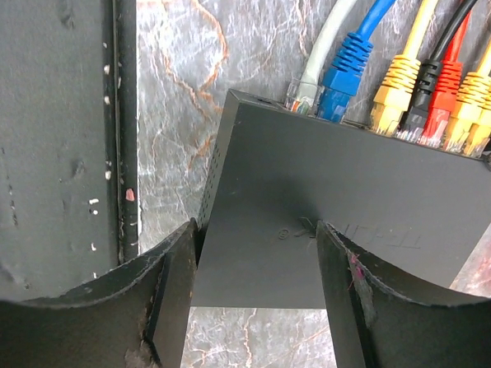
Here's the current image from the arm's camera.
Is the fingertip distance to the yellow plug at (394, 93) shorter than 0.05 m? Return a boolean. False
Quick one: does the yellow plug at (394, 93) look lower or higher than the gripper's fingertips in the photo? Higher
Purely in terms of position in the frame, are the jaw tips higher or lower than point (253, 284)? Higher
